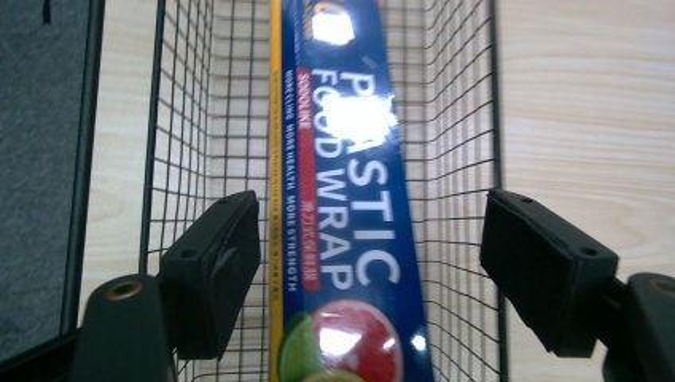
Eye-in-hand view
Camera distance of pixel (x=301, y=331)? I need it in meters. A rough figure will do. 0.10 meters
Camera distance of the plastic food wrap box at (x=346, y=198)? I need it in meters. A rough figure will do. 0.12 meters
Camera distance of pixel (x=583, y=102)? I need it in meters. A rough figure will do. 0.25 meters
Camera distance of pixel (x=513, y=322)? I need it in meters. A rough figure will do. 0.23 meters
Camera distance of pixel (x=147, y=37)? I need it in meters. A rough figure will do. 0.22 meters
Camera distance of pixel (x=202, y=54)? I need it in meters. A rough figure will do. 0.21 meters
